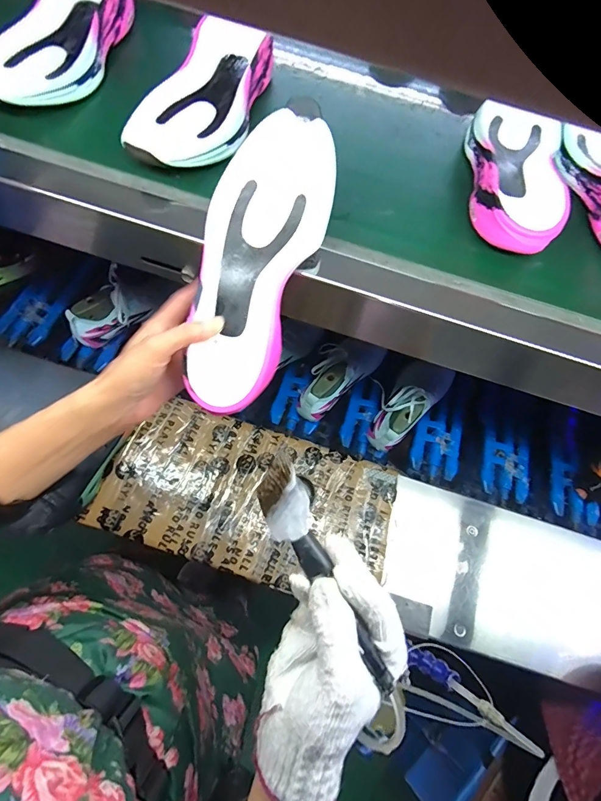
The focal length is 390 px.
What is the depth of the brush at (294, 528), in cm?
25.6
